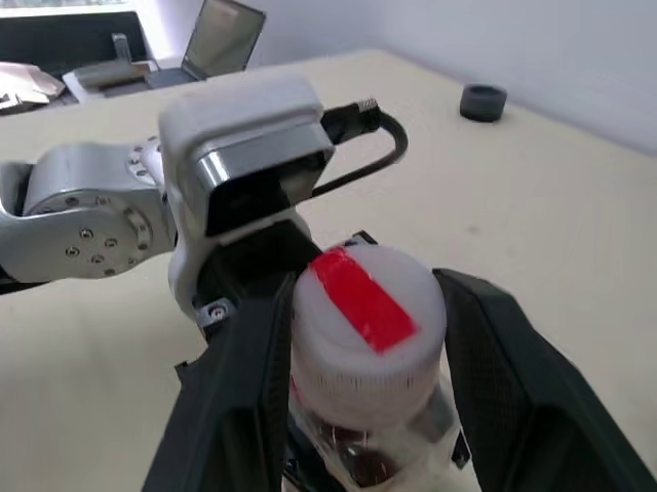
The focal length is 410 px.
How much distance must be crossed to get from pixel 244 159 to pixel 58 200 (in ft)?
0.39

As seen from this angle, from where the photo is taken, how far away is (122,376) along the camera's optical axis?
0.27m

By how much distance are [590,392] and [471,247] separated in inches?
12.67

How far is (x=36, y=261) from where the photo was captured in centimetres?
19.2

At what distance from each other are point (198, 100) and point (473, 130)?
52.0 cm

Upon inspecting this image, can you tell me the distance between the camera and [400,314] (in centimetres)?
9.1

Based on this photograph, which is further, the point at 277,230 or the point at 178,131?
the point at 277,230

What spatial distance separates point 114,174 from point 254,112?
117 mm

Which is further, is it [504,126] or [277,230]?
[504,126]

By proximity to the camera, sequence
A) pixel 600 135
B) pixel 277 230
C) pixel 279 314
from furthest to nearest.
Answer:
pixel 600 135 → pixel 277 230 → pixel 279 314

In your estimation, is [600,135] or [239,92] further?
[600,135]

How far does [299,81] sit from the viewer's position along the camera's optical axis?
12.3 cm

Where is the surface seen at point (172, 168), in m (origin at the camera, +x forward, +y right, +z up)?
(0.120, -0.044, 0.023)

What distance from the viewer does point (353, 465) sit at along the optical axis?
105 millimetres

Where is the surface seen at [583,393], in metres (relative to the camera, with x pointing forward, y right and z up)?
(0.063, 0.041, -0.023)

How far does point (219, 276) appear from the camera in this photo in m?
0.15

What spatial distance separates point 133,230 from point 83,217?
0.076 feet

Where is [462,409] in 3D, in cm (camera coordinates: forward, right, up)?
(8.5, 3.0, -3.4)

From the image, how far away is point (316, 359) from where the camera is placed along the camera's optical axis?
89 mm

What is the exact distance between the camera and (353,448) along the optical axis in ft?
0.34

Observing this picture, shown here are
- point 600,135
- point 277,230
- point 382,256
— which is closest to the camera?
point 382,256

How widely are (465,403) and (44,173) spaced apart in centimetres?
21.0

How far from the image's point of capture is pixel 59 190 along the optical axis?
0.18m
